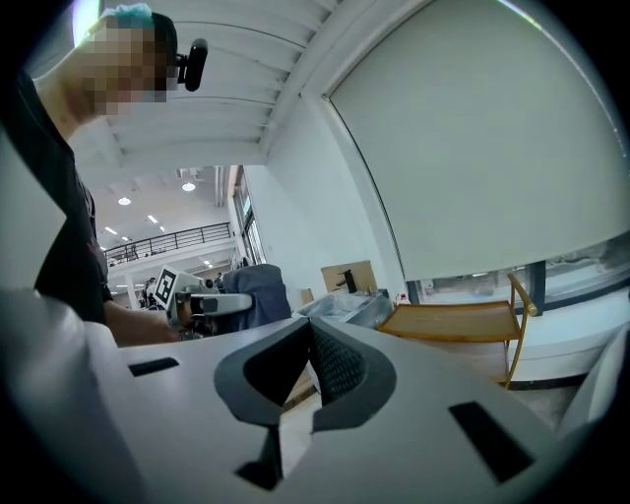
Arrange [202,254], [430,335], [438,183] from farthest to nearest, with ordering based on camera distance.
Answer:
1. [202,254]
2. [438,183]
3. [430,335]

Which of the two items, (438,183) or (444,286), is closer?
(438,183)

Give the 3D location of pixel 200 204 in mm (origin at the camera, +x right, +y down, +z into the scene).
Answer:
(-5439, -2080, 6003)

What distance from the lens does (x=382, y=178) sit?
1.023 meters

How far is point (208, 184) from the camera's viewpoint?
20.415 feet

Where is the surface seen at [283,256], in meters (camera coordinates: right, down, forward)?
(-0.461, 0.141, 2.295)

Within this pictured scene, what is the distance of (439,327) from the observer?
525 mm

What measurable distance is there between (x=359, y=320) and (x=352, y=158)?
1.144 m

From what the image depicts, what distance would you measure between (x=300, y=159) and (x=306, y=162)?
12.0cm

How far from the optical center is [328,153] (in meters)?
1.102

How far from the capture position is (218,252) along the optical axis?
6403mm

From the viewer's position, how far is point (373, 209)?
102.6 centimetres

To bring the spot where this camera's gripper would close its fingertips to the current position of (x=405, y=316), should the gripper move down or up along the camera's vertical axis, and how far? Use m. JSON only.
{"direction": "down", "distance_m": 0.352}

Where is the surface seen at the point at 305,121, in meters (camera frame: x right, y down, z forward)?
(-0.077, -1.255, 1.219)

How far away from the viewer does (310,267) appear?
1.707 meters

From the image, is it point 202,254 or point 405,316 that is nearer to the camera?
point 405,316

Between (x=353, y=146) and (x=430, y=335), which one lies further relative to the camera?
(x=353, y=146)

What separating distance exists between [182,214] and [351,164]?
25.429 ft

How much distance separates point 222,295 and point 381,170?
1.238 metres

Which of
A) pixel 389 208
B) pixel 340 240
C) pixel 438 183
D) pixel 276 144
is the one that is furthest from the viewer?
pixel 276 144

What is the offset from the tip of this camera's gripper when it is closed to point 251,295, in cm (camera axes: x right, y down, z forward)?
(-8.6, 2.0, 10.2)

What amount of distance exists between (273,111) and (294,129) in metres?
0.492

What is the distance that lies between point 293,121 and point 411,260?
1822mm

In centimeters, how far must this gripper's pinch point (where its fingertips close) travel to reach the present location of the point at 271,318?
12.4

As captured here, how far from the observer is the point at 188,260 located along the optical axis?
218.83 inches

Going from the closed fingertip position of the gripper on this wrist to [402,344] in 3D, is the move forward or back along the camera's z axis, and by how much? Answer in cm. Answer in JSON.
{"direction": "back", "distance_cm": 4.2}

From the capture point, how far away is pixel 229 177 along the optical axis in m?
5.188
